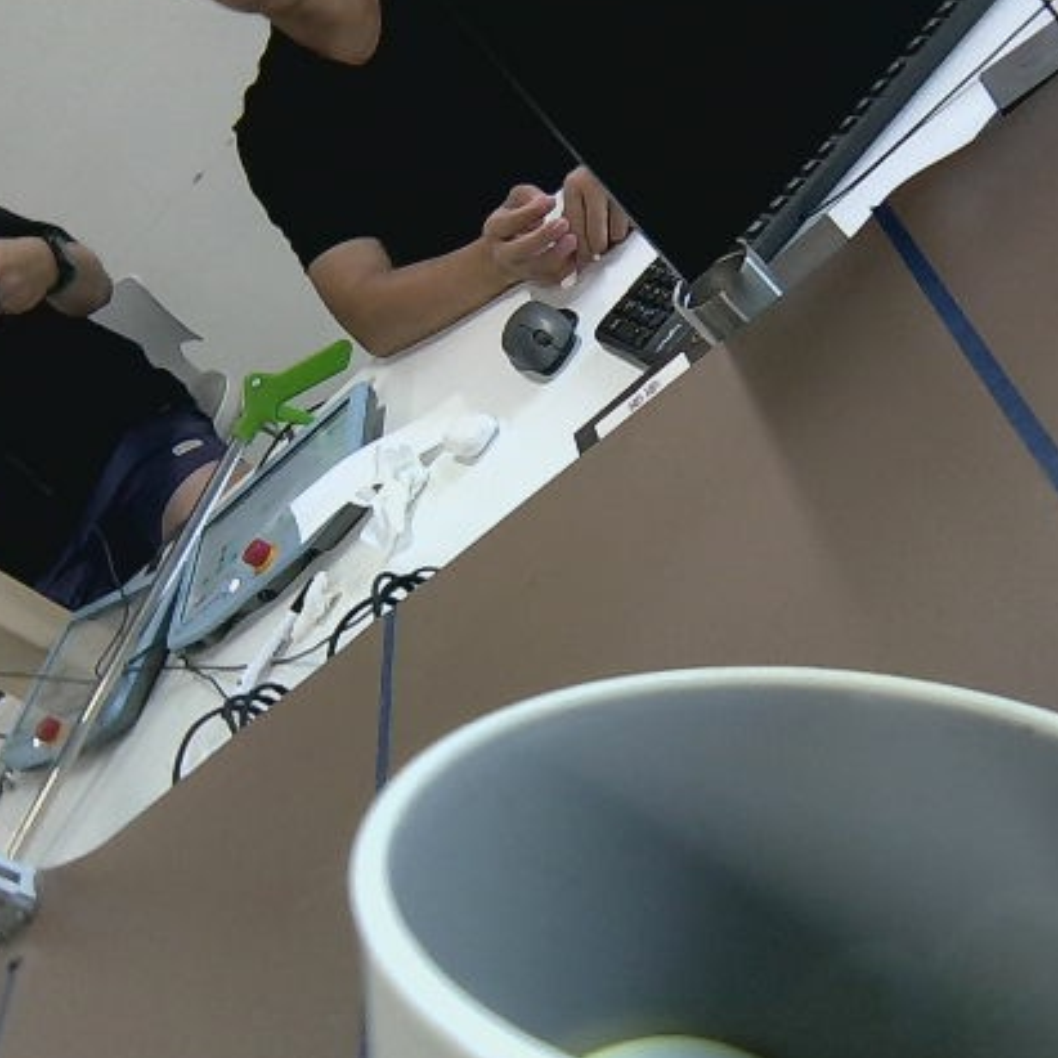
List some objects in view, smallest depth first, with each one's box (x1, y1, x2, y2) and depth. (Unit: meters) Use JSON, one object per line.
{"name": "black keyboard", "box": [595, 257, 695, 368], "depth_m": 0.968}
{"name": "black computer mouse", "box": [502, 299, 579, 376], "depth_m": 1.073}
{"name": "crumpled white tissue", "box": [350, 440, 430, 556], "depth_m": 1.103}
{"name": "green handled grabber tool", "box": [8, 340, 353, 860], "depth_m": 1.316}

